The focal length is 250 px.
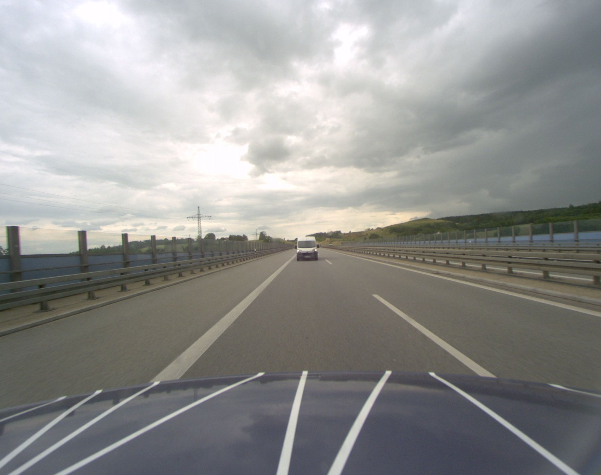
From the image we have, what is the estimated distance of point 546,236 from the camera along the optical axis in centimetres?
2248

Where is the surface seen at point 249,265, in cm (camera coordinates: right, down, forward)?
(-429, 244, 2089)

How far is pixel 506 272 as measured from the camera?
31.7 feet

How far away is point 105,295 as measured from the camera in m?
8.88

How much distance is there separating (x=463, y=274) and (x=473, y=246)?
24.8 meters

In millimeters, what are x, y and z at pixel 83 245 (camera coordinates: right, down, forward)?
(-7512, 303, 8701)

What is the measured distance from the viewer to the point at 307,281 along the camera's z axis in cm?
1106

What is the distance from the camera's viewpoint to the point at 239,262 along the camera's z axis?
24.4 metres

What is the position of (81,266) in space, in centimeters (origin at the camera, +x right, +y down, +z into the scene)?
(-751, 100, 859)

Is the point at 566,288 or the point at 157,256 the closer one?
the point at 566,288

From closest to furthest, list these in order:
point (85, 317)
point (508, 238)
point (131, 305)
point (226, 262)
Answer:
point (85, 317)
point (131, 305)
point (226, 262)
point (508, 238)

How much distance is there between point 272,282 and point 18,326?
7474mm

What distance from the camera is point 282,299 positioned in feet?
24.8

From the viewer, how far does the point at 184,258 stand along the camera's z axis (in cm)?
1543

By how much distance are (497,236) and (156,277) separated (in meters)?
34.4

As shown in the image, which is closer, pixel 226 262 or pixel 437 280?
pixel 437 280

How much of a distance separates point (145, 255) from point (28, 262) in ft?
16.6

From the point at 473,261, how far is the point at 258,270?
39.6 feet

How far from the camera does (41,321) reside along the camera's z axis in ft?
19.1

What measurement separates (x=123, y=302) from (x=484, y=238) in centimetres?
3663

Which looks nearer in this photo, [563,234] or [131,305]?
[131,305]

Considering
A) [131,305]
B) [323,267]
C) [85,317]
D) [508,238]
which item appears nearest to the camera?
[85,317]

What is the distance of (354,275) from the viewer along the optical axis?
39.9ft
